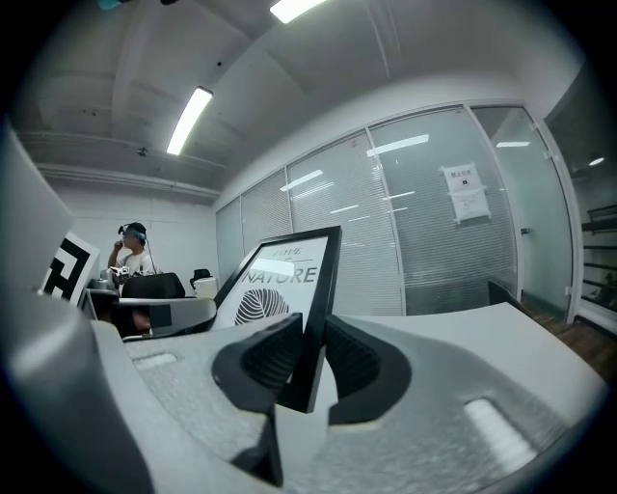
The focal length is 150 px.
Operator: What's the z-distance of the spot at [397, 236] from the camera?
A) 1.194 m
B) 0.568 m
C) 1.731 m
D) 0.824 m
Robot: A)
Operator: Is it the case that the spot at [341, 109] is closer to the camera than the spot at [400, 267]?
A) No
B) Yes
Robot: A)
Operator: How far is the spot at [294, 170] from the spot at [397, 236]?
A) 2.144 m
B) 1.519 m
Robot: B)
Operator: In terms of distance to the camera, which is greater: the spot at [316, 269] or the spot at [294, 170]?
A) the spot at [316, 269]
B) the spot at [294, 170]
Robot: B)
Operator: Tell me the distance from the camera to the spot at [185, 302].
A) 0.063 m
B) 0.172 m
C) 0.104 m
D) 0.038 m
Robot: C)
